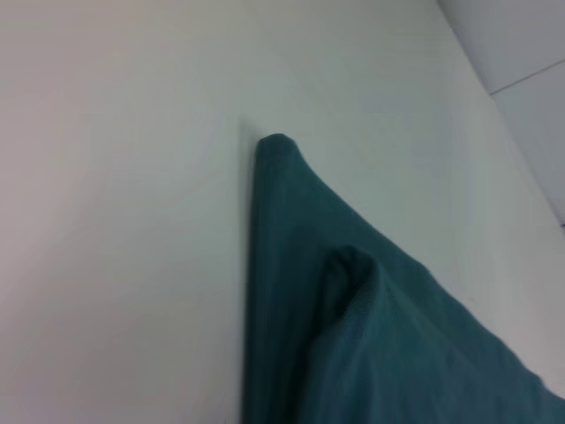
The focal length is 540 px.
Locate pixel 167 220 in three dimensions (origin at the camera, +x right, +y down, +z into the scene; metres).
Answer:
(-0.040, 0.002, 0.195)

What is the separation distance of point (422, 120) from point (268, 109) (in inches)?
11.45

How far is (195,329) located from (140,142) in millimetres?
71

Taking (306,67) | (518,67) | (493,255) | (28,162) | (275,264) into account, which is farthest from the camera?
(518,67)

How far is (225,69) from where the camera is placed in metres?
0.27

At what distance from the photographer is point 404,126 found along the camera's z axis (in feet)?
1.57

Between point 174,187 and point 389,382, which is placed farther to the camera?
point 389,382

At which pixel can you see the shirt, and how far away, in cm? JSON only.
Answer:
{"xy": [291, 230], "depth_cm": 25.5}

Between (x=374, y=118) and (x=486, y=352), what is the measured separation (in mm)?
206

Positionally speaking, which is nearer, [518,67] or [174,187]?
[174,187]

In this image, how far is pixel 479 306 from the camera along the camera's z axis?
47.0cm

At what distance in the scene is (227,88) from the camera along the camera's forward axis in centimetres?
26.1

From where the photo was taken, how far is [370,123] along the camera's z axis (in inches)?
16.11

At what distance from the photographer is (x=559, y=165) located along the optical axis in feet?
3.40

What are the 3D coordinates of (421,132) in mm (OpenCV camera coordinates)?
(138, -79, 516)

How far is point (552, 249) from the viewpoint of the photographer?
917 mm

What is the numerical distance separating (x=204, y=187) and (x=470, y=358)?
0.886 ft

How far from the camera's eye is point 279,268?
235 millimetres
